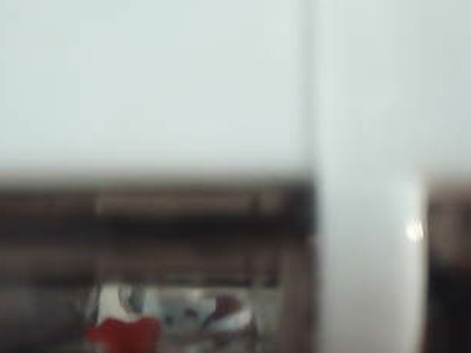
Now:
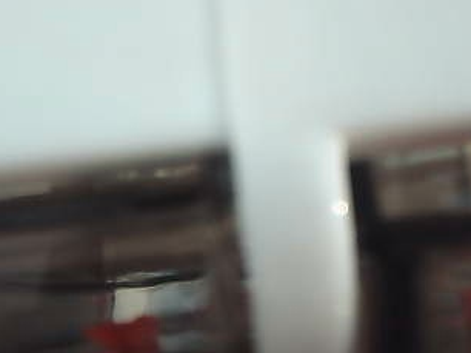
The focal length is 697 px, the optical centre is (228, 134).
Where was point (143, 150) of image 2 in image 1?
moved
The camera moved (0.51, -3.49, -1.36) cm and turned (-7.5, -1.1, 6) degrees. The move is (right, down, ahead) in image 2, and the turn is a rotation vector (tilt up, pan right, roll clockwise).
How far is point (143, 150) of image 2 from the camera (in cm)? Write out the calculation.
In image 1: it moved, so can't triangulate
Estimated depth ≈ 6.0 cm
